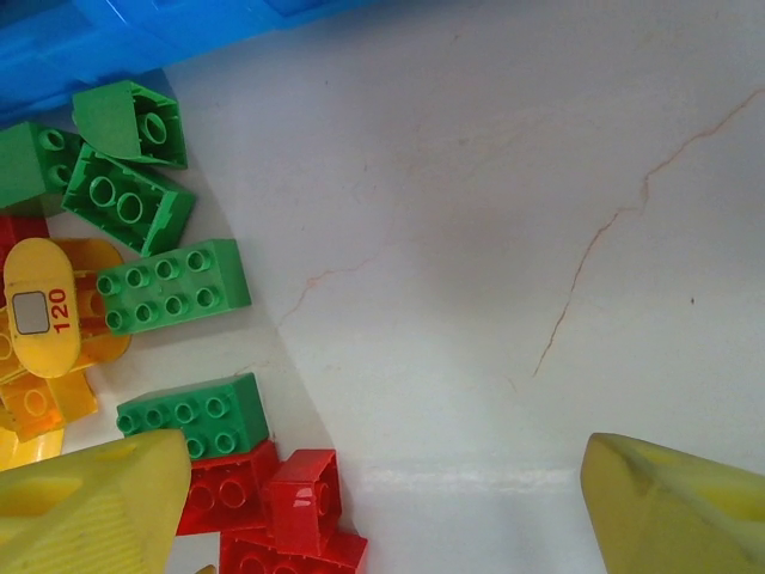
In a horizontally flipped, selfie-style version of this photo, is the long green brick @ (x=219, y=413) on the right or left? Answer in JSON.
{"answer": "right"}
Which side of centre, left or right, is the only one the green lego @ (x=141, y=208) is absent from? Answer in JSON.
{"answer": "right"}
Working up from the photo's lower edge, would the green lego @ (x=141, y=208) be met sooner than the long green brick @ (x=219, y=413)? Answer in JSON.
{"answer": "no"}
